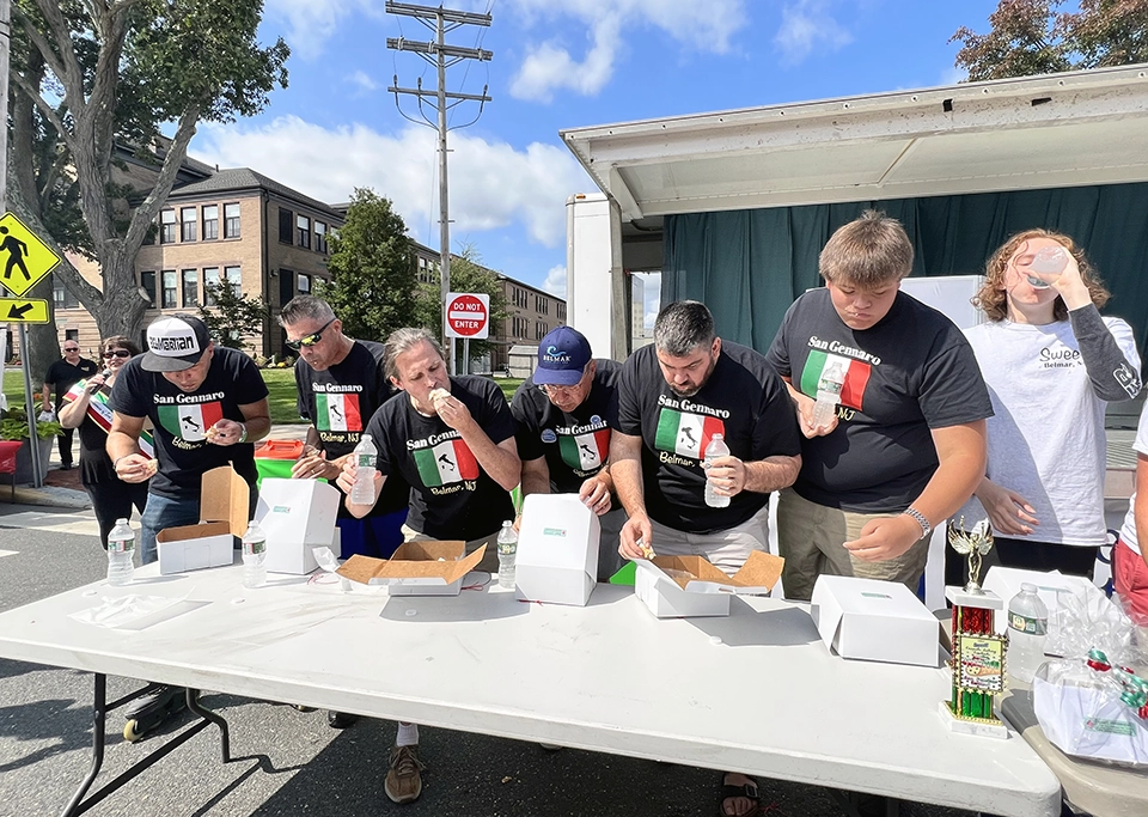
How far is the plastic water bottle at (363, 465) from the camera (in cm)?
224.4
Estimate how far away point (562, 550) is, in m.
1.928
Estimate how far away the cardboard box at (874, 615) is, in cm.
152.1
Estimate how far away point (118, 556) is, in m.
2.066
